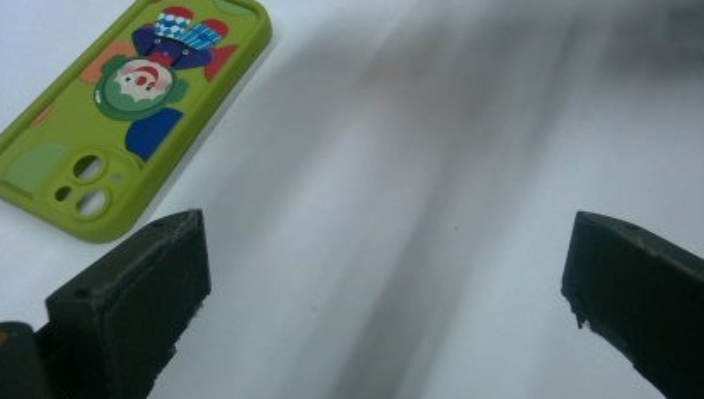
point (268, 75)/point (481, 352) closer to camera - point (481, 352)
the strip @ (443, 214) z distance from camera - can't see any strip
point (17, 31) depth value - 0.213 metres
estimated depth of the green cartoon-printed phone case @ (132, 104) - 0.180 metres
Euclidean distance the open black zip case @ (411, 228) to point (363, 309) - no open black zip case in view
